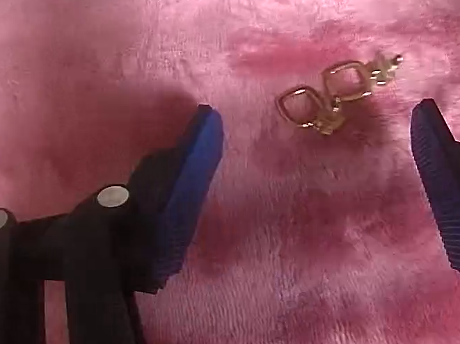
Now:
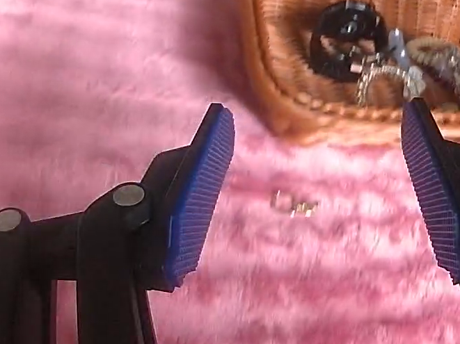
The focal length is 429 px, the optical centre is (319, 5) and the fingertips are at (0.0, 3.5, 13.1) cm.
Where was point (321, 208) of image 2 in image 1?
[403, 68]
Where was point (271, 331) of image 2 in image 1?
[338, 310]
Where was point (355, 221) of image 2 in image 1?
out of view
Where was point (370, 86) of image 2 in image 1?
out of view
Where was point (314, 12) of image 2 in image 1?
out of view
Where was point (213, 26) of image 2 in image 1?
out of view
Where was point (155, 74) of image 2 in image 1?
out of view
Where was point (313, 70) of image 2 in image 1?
out of view
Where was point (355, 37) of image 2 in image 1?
out of view
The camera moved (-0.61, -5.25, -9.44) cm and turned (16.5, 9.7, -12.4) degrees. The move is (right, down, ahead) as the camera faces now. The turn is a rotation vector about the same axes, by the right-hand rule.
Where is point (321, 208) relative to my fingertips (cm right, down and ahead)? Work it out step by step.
Same point in image 1: (403, 68)
Lens distortion: noticeable, but triangulation still works here
With the camera's turn undone = (403, 68) rotated by (-16.5, -9.7, 12.4) degrees = (303, 211)
Disparity in x = 303 - 321 = -18 px
Pixels from centre = 303 - 319 = -16 px
Depth = (focal length * move right - pixels from centre * move ahead) / disparity = (429 * (-0.61) - (-16) * (-9.44)) / (-18) = (-261.69 - 151.04) / (-18) = -412.73 / (-18) = 22.9 cm
Right of the camera: about 0.1 cm
Down from the camera: about 11.7 cm
From the fingertips = (right, down, depth) - fingertips = (0.1, 11.7, 22.9) - (0.0, 3.5, 13.1) = (0.1, 8.2, 9.8) cm
Between the fingers? no
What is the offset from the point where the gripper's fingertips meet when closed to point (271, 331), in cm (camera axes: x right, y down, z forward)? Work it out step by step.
Same point in image 1: (338, 310)
Lens distortion: too large to triangulate
Depth by eye: about 15.9 cm
Right of the camera: about -2.2 cm
Down from the camera: about 15.4 cm
From the fingertips = (right, down, depth) - fingertips = (-2.2, 15.4, 15.9) - (0.0, 3.5, 13.1) = (-2.2, 11.9, 2.8) cm
Between the fingers? no
